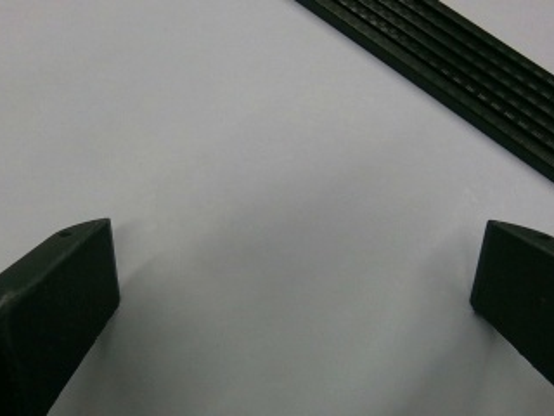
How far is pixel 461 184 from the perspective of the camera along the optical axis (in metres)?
0.117

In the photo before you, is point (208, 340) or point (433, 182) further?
point (433, 182)

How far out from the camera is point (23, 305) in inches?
2.14

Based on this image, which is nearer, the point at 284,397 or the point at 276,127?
the point at 284,397

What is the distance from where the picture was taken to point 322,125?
125 mm

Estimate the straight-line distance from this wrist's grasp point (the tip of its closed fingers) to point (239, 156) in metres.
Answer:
0.029

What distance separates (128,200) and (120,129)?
2.7 cm

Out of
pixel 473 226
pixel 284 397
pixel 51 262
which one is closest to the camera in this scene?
pixel 51 262

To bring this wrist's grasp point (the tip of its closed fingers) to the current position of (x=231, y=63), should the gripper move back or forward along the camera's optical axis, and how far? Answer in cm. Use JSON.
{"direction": "forward", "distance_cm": 2.2}

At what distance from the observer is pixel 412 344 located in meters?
0.097

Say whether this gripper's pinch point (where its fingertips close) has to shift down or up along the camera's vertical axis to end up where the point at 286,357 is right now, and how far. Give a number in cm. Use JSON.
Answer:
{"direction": "down", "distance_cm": 3.0}

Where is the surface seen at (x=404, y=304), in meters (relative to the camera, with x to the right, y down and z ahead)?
(0.034, 0.026, 0.101)

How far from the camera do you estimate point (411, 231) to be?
11.0cm

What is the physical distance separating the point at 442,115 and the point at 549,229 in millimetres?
47

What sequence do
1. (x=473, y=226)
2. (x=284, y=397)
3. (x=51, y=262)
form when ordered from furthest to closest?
(x=473, y=226) → (x=284, y=397) → (x=51, y=262)

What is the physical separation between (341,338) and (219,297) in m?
0.034

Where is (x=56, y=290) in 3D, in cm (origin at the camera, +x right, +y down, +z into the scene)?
(-3.8, 1.4, 6.2)

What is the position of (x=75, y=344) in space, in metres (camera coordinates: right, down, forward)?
(-0.037, 0.025, 0.067)

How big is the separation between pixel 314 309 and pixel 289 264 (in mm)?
14

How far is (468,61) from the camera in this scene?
5.32 inches

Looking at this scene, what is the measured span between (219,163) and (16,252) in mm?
63

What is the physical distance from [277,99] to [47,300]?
94 mm

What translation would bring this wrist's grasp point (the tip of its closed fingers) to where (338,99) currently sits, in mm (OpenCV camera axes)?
(16, -45, 16)

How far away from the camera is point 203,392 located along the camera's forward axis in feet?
0.297

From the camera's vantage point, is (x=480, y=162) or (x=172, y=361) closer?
(x=172, y=361)

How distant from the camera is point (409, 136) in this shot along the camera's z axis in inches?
4.89

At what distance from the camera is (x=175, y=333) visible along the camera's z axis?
9.6 centimetres
